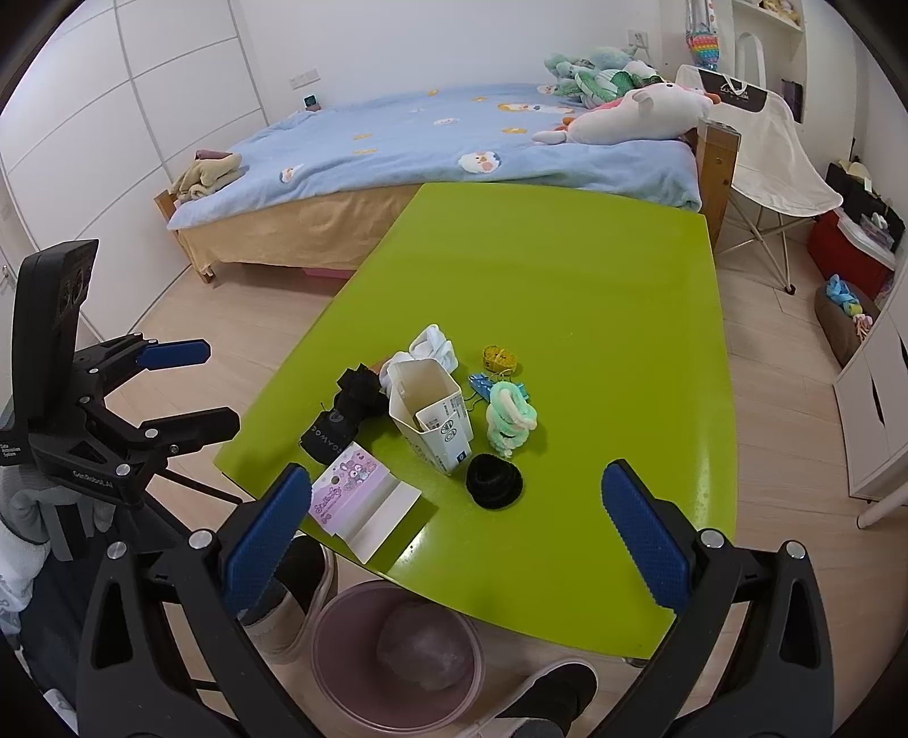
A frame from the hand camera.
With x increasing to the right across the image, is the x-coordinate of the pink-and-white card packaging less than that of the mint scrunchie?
yes
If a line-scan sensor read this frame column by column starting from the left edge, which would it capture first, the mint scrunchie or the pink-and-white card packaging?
the pink-and-white card packaging
